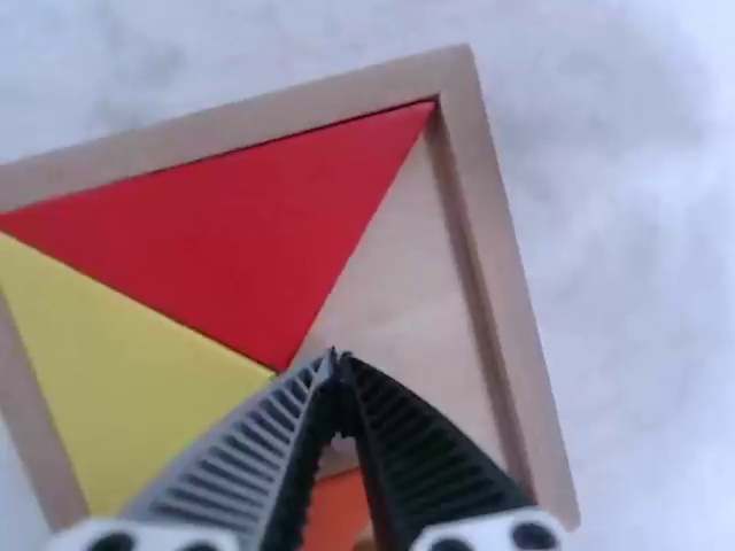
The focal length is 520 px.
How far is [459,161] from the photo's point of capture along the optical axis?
112 mm

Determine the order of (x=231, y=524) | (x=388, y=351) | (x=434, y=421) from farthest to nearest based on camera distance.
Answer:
(x=388, y=351) → (x=434, y=421) → (x=231, y=524)

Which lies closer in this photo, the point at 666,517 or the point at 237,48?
the point at 237,48

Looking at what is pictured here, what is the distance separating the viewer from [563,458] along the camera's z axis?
124 millimetres

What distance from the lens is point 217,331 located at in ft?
0.36

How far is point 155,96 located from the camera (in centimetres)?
11.2

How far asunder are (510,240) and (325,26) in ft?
0.20

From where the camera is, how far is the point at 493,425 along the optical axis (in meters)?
0.12

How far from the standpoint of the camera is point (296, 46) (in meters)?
0.11

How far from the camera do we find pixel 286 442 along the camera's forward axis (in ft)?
0.32

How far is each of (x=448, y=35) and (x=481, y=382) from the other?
80 mm

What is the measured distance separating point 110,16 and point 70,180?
0.119ft

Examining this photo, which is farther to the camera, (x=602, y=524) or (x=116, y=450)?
(x=602, y=524)

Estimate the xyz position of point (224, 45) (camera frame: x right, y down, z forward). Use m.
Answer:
(-0.031, -0.050, 0.112)

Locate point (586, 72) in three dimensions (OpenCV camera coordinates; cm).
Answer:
(5.1, -4.8, 12.2)

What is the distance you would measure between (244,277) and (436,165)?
49 millimetres

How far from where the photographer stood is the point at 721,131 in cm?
12.7

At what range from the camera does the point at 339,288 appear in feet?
0.39

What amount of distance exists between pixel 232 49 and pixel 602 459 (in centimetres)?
13.3

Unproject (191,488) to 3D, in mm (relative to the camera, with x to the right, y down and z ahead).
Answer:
(-28, 34, 84)

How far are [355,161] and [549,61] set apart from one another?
0.05 metres

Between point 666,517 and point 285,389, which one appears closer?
point 285,389

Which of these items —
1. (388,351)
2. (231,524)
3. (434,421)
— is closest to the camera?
(231,524)
